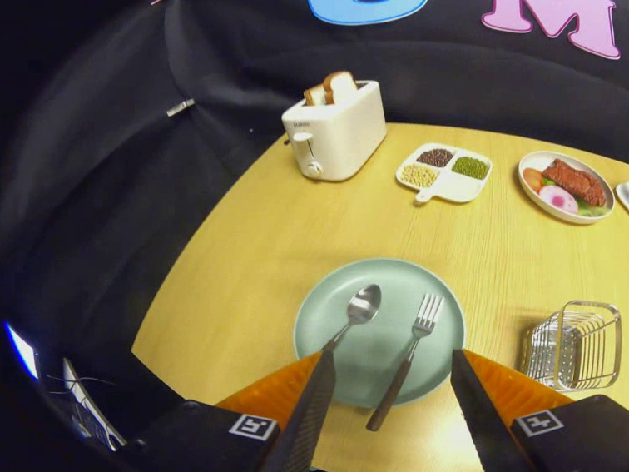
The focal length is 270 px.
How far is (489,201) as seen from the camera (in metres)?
0.389

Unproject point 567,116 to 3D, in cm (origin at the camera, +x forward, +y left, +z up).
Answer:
(37.5, -56.1, 35.8)

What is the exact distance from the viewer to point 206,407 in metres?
0.078

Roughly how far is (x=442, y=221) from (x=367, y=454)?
1.282 feet

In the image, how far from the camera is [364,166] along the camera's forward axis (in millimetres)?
552

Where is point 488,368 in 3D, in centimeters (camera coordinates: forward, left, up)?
(9.6, -7.8, -7.4)

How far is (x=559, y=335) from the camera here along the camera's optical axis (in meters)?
0.158

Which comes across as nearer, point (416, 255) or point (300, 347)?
point (300, 347)

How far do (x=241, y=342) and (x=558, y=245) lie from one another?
19.68 inches

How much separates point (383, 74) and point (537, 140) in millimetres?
432

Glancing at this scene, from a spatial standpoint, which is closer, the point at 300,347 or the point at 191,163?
the point at 300,347

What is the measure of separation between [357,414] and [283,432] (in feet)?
0.787

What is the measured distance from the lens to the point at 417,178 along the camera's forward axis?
458mm

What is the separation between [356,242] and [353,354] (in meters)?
0.193

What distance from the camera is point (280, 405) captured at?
3.53 inches

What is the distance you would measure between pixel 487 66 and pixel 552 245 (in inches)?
18.37

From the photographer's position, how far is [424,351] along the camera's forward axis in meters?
0.264

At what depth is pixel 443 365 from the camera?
0.243 meters

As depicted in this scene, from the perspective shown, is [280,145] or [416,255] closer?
[416,255]

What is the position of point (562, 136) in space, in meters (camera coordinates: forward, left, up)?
(0.427, -0.584, 0.311)

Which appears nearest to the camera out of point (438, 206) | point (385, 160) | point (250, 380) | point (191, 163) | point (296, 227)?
point (250, 380)

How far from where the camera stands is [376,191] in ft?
1.592

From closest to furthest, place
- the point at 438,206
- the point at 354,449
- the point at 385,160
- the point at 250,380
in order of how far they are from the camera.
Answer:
the point at 354,449 < the point at 250,380 < the point at 438,206 < the point at 385,160
